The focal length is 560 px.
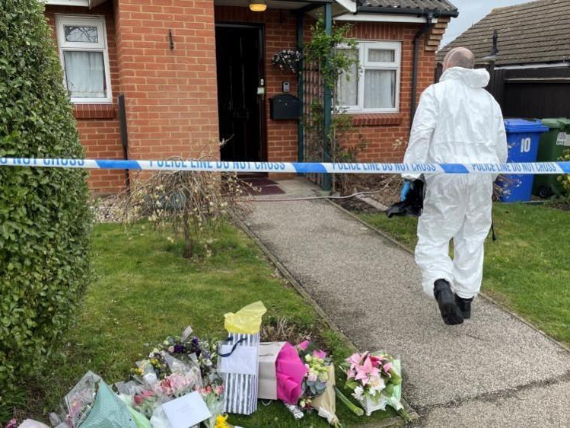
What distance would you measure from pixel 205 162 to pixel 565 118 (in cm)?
791

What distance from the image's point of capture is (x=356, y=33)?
9214mm

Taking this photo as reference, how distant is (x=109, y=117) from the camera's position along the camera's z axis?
825 centimetres

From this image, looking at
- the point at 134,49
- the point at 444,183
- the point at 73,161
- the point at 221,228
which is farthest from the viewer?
the point at 134,49

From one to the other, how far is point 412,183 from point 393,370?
1.45 meters

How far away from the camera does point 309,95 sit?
8.83 meters

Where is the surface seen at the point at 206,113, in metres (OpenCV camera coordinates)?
(-1.04, -1.34, 7.51)

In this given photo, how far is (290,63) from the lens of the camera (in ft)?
29.3

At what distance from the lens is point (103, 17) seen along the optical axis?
7995 mm

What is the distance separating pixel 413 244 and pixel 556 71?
252 inches

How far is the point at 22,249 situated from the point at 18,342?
0.41 m

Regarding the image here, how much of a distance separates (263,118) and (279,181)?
1.10 m

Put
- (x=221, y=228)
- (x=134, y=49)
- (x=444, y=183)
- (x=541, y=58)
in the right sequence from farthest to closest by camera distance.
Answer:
(x=541, y=58)
(x=134, y=49)
(x=221, y=228)
(x=444, y=183)

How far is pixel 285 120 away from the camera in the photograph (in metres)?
9.27

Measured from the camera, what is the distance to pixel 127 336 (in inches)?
151

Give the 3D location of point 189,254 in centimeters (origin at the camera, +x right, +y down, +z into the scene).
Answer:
(-93, 40, 551)

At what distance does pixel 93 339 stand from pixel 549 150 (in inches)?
292

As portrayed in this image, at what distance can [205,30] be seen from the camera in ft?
24.0

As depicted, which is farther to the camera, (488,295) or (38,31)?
(488,295)

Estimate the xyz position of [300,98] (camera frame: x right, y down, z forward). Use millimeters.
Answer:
(264, -1876, 9101)

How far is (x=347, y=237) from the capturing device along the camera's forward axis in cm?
633

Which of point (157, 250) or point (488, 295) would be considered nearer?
point (488, 295)
